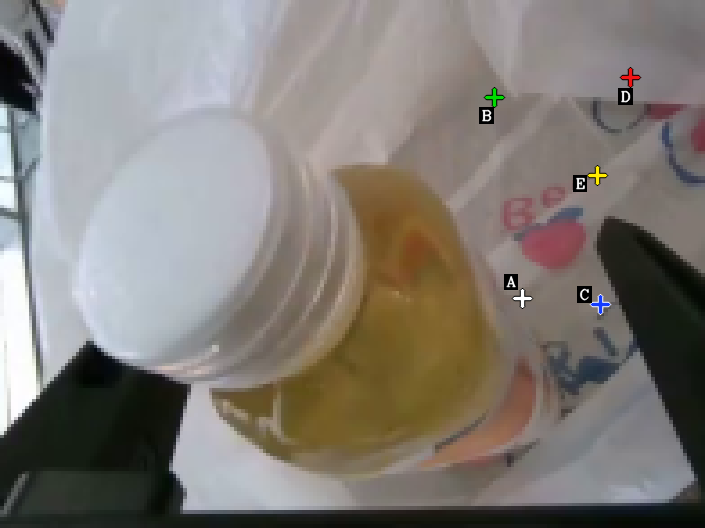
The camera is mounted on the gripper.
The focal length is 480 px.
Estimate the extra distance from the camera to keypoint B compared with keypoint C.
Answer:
about 4.0 cm
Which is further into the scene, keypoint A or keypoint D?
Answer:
keypoint A
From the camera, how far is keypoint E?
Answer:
about 19.8 cm
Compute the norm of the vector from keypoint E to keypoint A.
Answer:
about 6.2 cm
